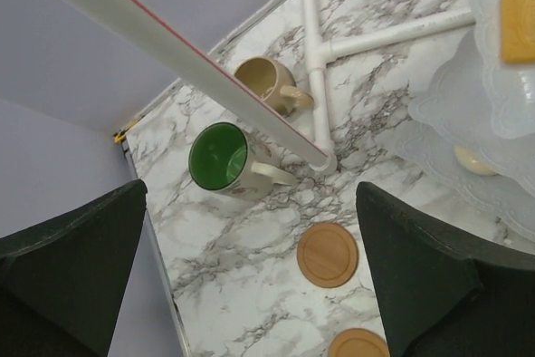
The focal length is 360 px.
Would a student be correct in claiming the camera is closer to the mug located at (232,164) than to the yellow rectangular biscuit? No.
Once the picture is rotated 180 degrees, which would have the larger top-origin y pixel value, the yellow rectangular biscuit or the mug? The yellow rectangular biscuit.
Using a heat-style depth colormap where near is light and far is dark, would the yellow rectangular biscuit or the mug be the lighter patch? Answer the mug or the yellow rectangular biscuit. The yellow rectangular biscuit.
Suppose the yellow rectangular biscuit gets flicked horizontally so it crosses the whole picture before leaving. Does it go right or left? Left.
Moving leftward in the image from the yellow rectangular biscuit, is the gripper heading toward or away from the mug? Toward.
